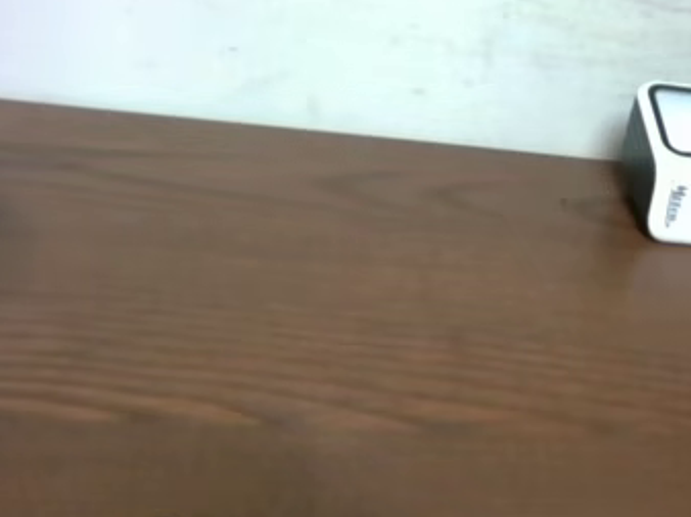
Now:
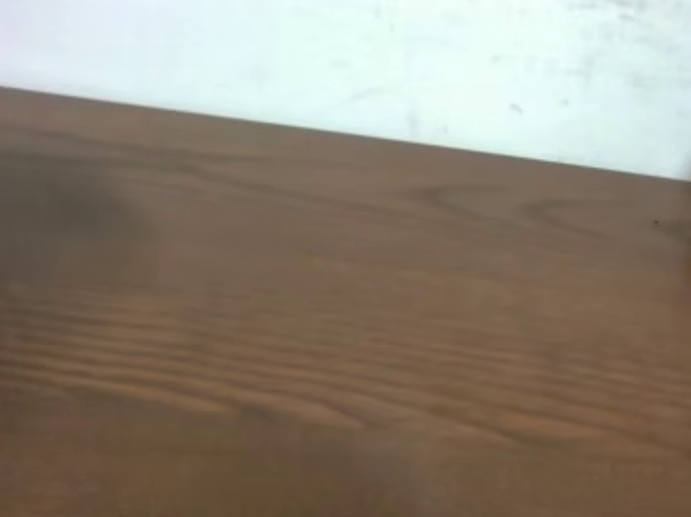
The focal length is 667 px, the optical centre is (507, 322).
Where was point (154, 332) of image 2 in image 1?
[30, 340]
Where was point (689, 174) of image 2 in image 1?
[594, 152]
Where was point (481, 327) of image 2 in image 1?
[385, 316]
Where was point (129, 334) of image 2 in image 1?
[2, 344]
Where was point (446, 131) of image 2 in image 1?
[348, 118]
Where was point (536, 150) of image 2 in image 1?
[442, 134]
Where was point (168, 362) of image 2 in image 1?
[46, 371]
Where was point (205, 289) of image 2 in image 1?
[88, 292]
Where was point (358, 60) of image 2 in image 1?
[250, 46]
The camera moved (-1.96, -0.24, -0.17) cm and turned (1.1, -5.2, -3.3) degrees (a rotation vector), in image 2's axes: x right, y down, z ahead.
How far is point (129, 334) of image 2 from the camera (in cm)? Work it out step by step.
Same point in image 1: (2, 344)
Lens distortion: too large to triangulate
Depth by eye: about 32.7 cm
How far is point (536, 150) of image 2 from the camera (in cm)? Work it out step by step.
Same point in image 1: (442, 134)
Lens distortion: small
Without the rotation = (442, 134) rotated by (-1.1, 5.2, 3.3) degrees = (513, 147)
Shift in x = 513 - 536 = -23 px
Pixels from centre = 513 - 507 = 6 px
Depth = (focal length * move right - pixels from centre * move ahead) / shift = (667 * (-1.96) - 6 * (-0.17)) / (-23) = (-1307.32 - (-1.02)) / (-23) = -1306.3 / (-23) = 56.8 cm
